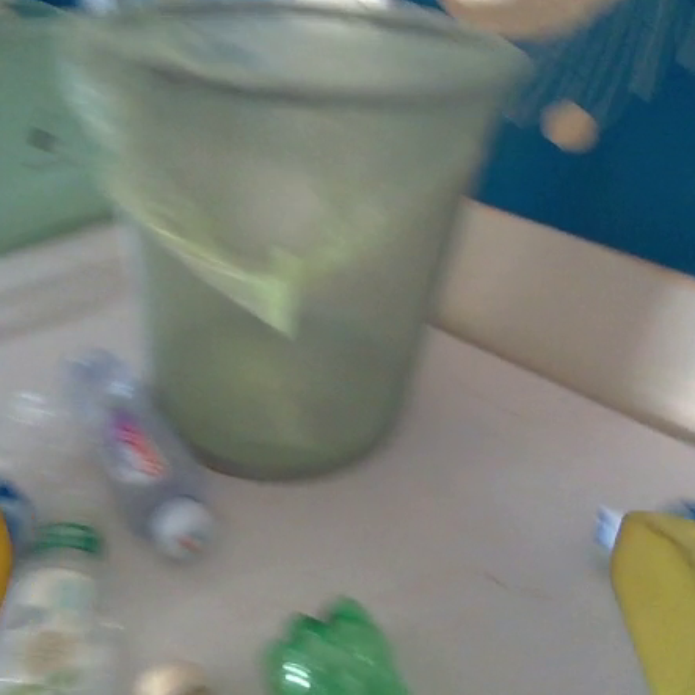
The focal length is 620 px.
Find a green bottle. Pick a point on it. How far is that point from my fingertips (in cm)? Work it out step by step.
Where the fingertips would meet: pixel (313, 538), depth ≈ 9.4 cm
Green bottle: pixel (331, 656), depth ≈ 28.6 cm
Ahead = object depth - fingertip depth = 28.6 - 9.4 = 19.2 cm
Right of the fingertips ≈ 1.1 cm
Down from the fingertips ≈ 12.4 cm
Straight-line distance = √(ahead² + right² + down²) = √(19.2² + 1.1² + 12.4²) = 22.9 cm
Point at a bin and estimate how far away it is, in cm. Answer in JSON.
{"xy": [278, 254], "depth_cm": 31.2}
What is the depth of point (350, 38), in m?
0.476
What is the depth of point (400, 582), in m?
0.387
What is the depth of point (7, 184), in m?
0.641
